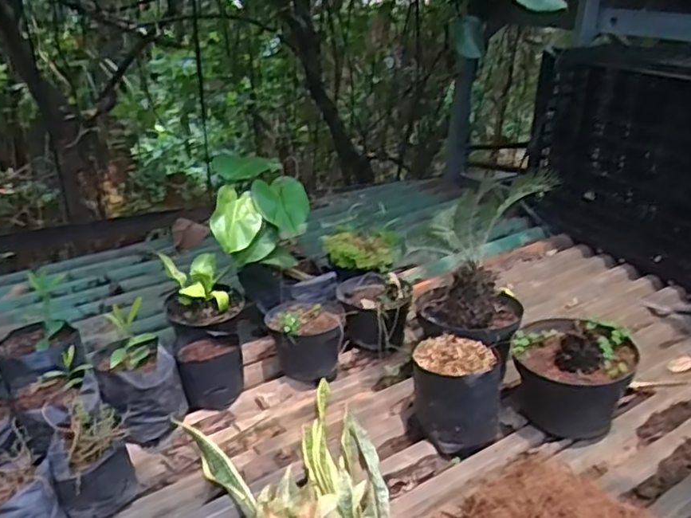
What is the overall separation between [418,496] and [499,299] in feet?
1.441

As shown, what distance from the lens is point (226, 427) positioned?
1.166 meters

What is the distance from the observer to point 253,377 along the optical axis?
1.347 m

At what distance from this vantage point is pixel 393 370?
4.411ft

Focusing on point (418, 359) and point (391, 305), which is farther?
point (391, 305)

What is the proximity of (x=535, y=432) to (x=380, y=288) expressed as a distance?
452 mm

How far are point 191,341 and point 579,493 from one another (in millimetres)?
781

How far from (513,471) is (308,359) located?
1.589ft

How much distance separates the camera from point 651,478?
3.504 feet

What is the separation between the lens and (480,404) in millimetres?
1102

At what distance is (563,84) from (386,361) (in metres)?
0.988

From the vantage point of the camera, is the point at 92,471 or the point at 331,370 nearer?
the point at 92,471

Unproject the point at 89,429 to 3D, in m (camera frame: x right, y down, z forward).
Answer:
(-0.418, 0.278, 1.022)

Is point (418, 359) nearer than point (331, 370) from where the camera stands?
Yes

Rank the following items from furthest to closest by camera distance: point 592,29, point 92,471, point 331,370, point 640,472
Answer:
point 592,29
point 331,370
point 640,472
point 92,471

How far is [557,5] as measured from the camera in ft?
4.458

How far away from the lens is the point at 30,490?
91.2 centimetres

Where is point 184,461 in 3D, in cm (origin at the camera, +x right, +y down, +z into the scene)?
(-28.0, 35.1, 109.5)

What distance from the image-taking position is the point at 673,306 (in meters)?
1.561

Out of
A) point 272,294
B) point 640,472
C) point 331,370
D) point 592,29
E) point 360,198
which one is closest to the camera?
point 640,472

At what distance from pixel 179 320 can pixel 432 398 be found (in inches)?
22.04

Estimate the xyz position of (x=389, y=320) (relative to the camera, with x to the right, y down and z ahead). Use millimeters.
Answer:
(88, 125, 1289)

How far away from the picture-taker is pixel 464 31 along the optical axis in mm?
1576
